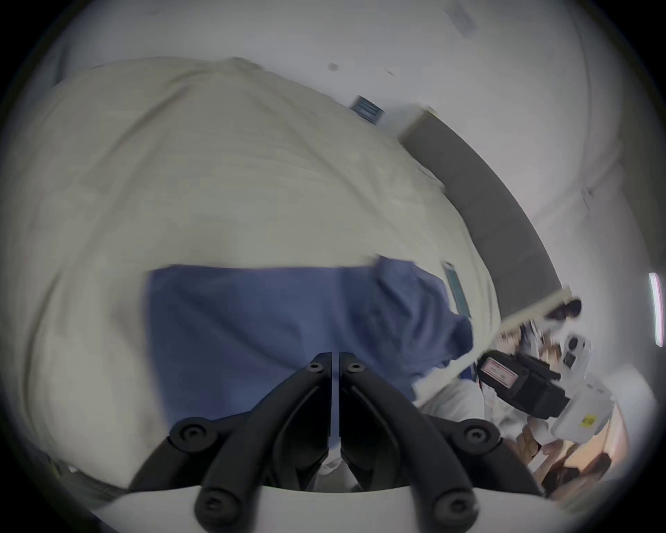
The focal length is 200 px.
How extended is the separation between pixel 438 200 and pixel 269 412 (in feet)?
2.699

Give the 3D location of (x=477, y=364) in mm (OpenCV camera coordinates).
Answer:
(159, 108, 163)

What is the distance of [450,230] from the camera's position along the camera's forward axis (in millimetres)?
610

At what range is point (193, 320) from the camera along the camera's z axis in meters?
0.127

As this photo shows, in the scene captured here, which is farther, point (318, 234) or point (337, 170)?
point (337, 170)

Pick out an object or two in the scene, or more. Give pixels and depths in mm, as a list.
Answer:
- shirt (253,317): 158 mm

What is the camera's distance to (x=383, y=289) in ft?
0.803

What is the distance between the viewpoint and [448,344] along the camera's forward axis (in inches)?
9.85

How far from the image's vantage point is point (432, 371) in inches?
10.65

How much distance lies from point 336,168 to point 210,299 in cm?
34.2

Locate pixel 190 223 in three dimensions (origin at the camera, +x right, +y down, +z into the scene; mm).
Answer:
(-145, -44, 164)

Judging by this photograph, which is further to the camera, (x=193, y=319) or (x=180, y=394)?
(x=193, y=319)

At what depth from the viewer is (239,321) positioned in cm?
15.0

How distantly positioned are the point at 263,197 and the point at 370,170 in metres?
0.331

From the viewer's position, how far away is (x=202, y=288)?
143 mm

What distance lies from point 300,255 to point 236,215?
88 millimetres

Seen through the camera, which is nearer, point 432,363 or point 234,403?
point 234,403

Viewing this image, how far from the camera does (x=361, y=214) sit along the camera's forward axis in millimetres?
343
